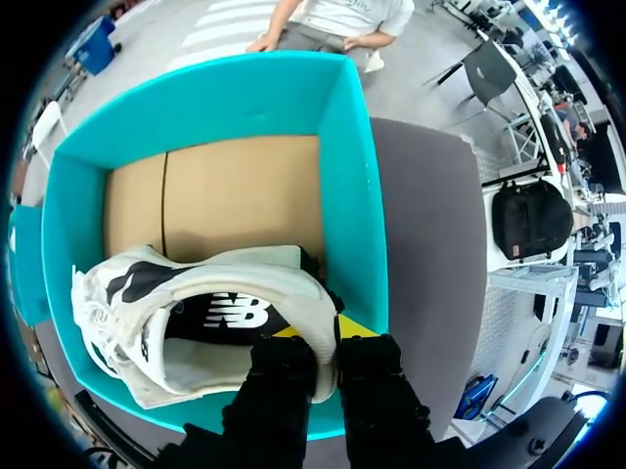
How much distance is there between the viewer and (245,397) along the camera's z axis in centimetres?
5.4

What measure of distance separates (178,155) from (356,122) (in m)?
0.24

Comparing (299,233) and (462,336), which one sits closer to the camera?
(299,233)

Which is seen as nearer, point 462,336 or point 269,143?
point 269,143

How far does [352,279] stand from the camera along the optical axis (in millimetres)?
153

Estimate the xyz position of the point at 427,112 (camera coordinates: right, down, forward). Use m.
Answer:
(0.773, -0.978, 1.219)

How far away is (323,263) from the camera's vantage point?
9.65 inches

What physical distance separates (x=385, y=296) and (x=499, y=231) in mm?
957

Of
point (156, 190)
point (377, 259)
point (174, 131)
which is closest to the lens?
point (377, 259)

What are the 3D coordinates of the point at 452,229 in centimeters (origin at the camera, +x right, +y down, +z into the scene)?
(20.4, -1.8, 29.1)

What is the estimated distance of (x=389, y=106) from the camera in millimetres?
1151

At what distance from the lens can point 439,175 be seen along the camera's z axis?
287 mm

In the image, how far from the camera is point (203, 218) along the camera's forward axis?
215mm

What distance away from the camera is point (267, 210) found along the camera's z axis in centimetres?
23.1

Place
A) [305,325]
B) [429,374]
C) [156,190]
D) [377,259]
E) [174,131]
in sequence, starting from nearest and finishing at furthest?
[305,325], [377,259], [174,131], [156,190], [429,374]

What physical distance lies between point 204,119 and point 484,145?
2.10 metres

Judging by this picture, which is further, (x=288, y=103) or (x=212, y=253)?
(x=212, y=253)

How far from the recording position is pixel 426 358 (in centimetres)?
28.4

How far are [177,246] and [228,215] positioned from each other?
0.08 metres

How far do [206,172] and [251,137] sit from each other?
0.235ft

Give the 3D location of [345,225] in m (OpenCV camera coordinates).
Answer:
(0.015, -0.012, 0.160)

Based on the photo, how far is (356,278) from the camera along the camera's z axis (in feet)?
0.47

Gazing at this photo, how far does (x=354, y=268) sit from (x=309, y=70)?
0.529 feet
